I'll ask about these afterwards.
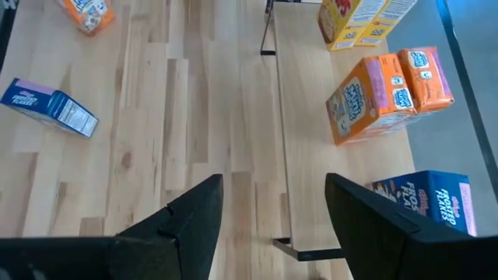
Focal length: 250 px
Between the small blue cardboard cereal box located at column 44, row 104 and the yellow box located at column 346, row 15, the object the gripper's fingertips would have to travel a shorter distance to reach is the yellow box.
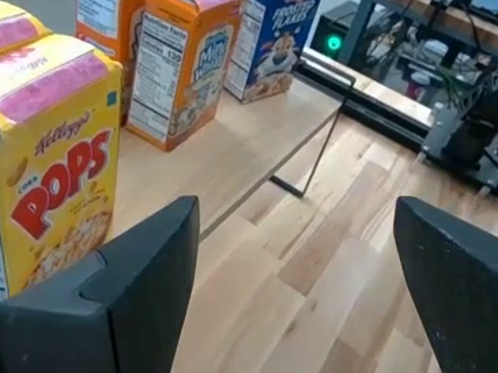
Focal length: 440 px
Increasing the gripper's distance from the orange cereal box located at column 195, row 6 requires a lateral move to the right.
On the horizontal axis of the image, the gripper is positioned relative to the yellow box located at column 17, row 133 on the right.
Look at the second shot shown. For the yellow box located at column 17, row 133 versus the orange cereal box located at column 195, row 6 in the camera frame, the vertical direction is down.
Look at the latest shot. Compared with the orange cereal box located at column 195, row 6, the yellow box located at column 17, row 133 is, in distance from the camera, closer.
